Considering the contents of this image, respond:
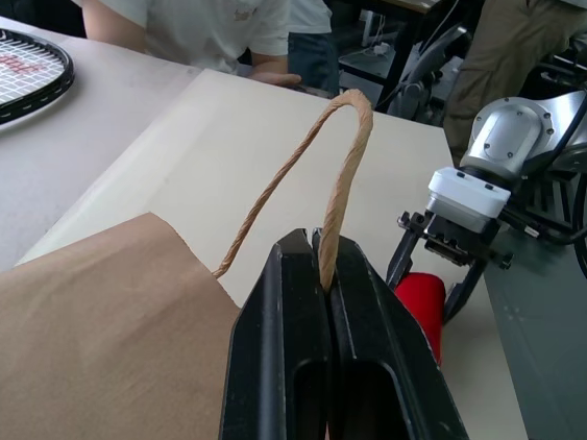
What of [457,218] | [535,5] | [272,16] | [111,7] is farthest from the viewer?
[535,5]

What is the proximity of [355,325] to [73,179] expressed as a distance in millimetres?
381

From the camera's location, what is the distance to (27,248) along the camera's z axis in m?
0.30

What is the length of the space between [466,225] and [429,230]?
0.02 meters

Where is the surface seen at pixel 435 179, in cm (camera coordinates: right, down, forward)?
(9.1, -2.6, 26.7)

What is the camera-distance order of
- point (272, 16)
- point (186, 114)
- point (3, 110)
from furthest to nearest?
point (272, 16)
point (186, 114)
point (3, 110)

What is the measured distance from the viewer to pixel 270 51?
916 mm

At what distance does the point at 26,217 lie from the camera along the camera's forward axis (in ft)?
1.07

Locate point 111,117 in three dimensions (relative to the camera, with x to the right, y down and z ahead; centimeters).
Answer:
(-21.3, -12.0, 46.8)

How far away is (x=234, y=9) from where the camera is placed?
2.576 feet

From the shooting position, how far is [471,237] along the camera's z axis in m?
0.27

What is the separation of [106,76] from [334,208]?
567mm

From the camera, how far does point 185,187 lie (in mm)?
399

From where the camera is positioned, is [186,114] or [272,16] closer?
[186,114]

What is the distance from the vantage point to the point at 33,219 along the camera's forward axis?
32.6 cm

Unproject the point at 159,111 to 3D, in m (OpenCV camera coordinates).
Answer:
(-0.167, -0.136, 0.503)

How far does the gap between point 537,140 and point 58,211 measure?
385mm

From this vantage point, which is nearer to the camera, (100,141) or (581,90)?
(581,90)

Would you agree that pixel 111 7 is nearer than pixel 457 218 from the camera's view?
No

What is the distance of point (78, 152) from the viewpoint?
40.5 centimetres

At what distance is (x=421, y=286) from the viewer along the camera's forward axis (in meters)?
0.29

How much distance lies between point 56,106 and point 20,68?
9.1cm

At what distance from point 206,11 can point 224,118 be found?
0.34 metres
